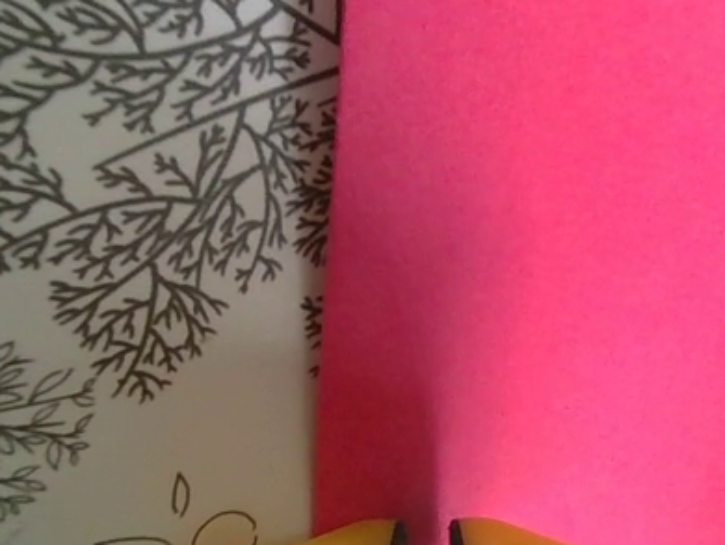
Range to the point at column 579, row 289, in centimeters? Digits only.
9.3
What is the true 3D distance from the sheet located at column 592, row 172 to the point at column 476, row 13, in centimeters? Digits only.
2.6
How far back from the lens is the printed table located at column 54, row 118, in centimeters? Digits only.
6.0
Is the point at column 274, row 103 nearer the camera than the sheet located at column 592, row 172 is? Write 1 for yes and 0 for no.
1
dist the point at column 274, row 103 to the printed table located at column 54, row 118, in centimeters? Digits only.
1.9
